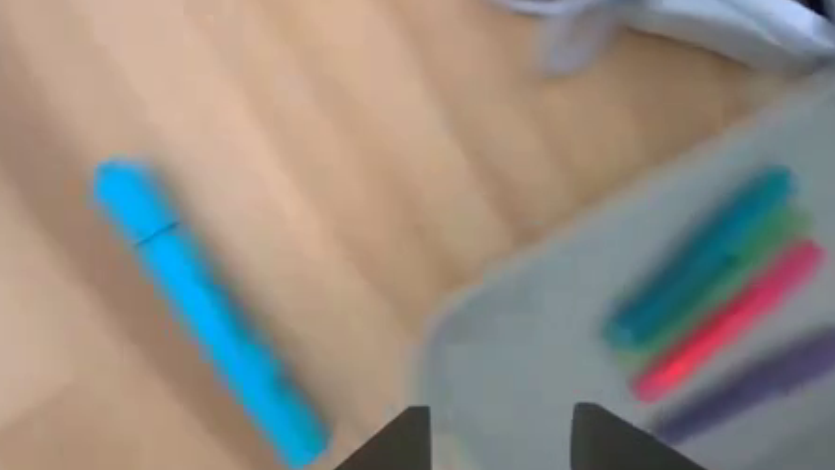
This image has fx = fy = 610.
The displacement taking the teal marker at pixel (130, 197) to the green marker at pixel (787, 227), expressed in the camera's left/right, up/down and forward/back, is 23.6 cm right, 0.5 cm down and 2.9 cm forward.
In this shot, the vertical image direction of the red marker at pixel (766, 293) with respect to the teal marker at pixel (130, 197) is down.
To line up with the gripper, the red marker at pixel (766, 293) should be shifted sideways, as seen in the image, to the left.
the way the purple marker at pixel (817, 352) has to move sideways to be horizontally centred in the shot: left.
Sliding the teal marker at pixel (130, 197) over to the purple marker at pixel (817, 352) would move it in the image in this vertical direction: down.
